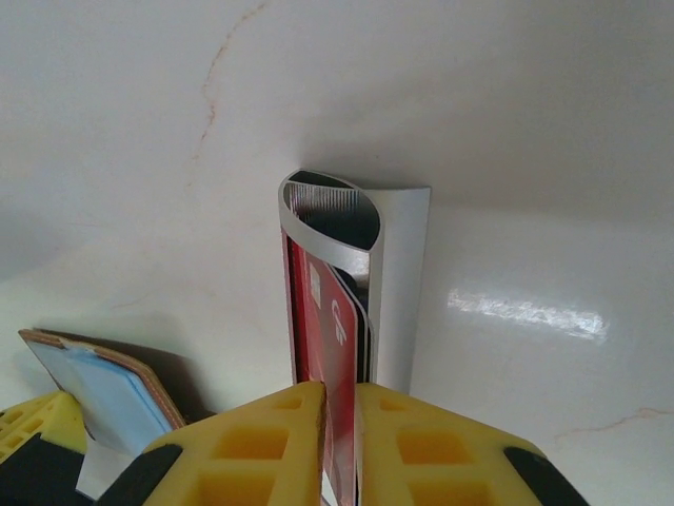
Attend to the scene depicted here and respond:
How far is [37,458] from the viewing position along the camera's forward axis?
244mm

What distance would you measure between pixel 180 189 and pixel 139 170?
0.02 m

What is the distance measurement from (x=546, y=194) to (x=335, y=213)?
0.182ft

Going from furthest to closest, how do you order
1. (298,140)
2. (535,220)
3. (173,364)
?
(173,364) → (298,140) → (535,220)

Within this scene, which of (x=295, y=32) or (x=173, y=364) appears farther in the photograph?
(x=173, y=364)

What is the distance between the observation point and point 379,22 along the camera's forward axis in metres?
0.10

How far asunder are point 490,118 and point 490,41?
1.8 cm

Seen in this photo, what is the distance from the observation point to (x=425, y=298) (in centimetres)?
13.5

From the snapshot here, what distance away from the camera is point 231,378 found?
203mm

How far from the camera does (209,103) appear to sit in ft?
0.45

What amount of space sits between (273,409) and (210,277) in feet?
0.36

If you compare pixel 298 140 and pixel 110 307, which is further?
pixel 110 307

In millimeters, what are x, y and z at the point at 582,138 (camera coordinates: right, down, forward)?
(59, -27, 97)

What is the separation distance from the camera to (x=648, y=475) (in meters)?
0.13

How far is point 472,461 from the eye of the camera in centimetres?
6.2

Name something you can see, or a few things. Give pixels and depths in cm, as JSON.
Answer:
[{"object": "red plastic card", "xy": [316, 316], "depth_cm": 11.3}]

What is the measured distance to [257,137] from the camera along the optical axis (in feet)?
0.45

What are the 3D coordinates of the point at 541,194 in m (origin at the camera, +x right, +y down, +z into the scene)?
(0.053, -0.015, 0.106)
